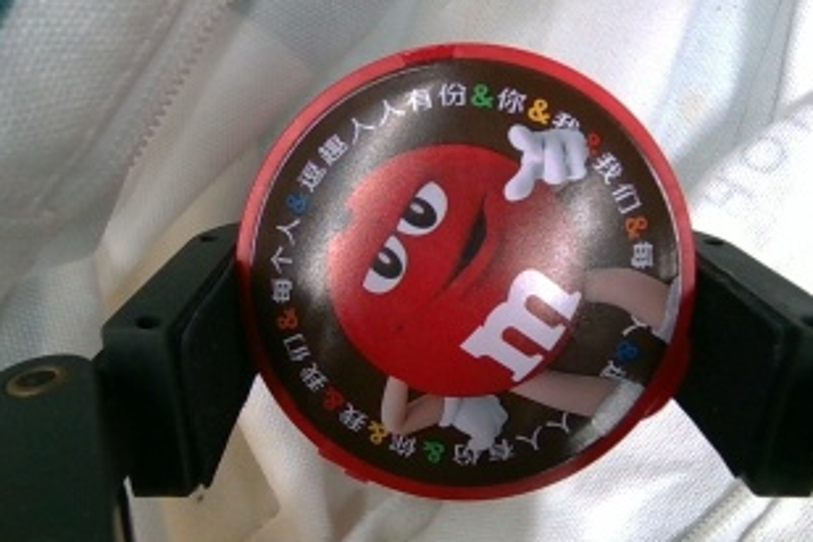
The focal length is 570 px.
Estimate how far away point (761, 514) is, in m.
0.126
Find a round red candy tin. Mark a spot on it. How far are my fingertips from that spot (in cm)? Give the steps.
Where the fingertips would meet: at (467, 298), depth ≈ 11.4 cm
Round red candy tin: at (467, 248), depth ≈ 7.2 cm
Ahead = object depth − fingertip depth = 7.2 − 11.4 = -4.2 cm
Right of the fingertips ≈ -0.4 cm
Down from the fingertips ≈ -0.9 cm
Total distance = √(ahead² + right² + down²) = √((-4.2)² + (-0.4)² + (-0.9)²) = 4.3 cm
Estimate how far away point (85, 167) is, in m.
0.078
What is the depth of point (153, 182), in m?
0.107
